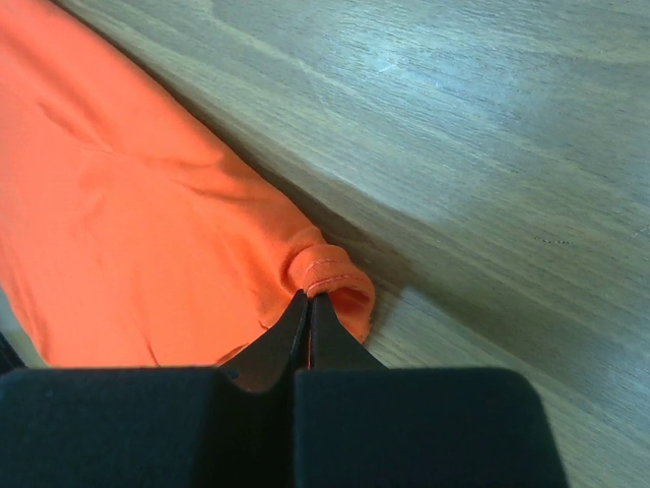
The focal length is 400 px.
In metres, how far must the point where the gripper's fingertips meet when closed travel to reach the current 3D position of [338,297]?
0.01

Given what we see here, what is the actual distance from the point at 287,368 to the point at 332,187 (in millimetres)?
108

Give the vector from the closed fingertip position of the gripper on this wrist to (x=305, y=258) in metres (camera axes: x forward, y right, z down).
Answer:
(0.008, -0.003, -0.015)

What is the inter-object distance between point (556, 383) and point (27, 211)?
0.41m

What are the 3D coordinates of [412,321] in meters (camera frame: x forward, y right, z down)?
(0.169, 0.036, 0.031)

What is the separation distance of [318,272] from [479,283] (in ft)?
0.20

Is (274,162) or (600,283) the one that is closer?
(600,283)

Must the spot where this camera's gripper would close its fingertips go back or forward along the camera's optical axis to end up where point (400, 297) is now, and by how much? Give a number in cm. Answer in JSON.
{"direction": "forward", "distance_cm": 2.0}

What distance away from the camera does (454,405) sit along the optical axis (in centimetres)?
3.2

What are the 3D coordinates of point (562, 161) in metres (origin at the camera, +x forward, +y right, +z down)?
(0.125, 0.074, -0.027)

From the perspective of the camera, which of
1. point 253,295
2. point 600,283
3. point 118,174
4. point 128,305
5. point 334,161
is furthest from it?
point 128,305

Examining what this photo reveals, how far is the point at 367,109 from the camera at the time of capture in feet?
0.52

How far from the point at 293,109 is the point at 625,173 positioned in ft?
0.41

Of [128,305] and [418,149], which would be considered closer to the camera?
[418,149]

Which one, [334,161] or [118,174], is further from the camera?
[118,174]

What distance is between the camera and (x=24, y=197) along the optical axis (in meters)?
0.35

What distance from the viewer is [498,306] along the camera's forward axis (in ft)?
0.48

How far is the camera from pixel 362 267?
6.93 inches

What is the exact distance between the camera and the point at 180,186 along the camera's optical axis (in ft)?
0.69

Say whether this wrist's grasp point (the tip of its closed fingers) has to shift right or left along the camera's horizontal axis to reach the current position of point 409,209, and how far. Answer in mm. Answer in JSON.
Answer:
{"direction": "right", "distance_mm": 38}

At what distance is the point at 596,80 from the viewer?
0.379 feet

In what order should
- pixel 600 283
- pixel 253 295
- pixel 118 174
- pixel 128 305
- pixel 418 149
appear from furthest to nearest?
pixel 128 305 → pixel 118 174 → pixel 253 295 → pixel 418 149 → pixel 600 283

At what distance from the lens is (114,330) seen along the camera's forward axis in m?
0.32

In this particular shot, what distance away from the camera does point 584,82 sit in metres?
0.12

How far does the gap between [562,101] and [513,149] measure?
19mm

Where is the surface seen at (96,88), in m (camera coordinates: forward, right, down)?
(0.235, -0.136, -0.093)

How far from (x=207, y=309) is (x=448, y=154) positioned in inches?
6.43
